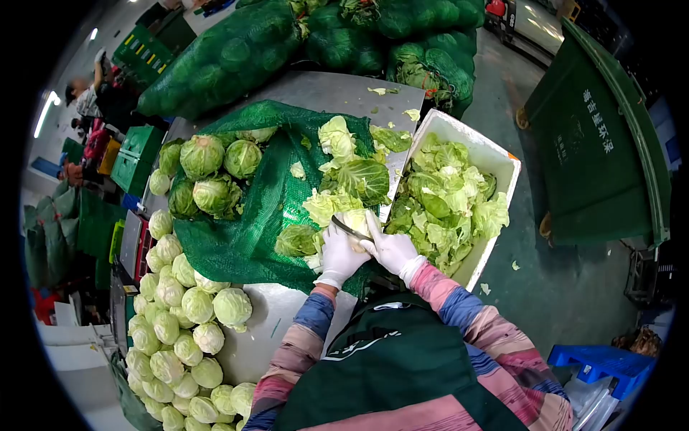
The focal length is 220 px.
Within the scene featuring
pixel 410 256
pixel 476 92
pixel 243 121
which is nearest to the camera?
pixel 410 256

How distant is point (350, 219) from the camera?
49.7 centimetres

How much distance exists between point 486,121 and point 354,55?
4.112 feet

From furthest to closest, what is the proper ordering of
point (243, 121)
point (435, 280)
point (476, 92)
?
1. point (476, 92)
2. point (243, 121)
3. point (435, 280)

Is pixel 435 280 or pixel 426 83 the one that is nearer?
pixel 435 280

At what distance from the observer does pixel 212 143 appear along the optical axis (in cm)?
52.6

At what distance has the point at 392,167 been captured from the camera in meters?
0.64

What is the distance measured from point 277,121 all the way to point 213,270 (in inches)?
17.66

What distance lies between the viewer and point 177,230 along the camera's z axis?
505mm

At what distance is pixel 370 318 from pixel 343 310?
0.20m

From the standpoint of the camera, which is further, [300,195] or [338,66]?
[338,66]

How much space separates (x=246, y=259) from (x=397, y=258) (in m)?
0.35

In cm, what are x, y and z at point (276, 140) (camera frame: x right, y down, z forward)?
(-26.2, -26.6, 68.0)

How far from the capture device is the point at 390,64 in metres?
0.77

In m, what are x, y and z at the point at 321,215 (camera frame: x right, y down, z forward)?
(-0.090, -0.012, 0.613)

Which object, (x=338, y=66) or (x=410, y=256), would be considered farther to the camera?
(x=338, y=66)

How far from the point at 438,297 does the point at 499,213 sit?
1.628ft

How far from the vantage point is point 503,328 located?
10.67 inches

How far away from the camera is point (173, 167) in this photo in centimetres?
70.1

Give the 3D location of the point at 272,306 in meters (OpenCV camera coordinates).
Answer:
(-0.247, 0.266, 0.606)

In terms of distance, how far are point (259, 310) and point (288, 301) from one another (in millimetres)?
115

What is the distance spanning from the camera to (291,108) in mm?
621

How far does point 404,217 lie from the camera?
0.64m
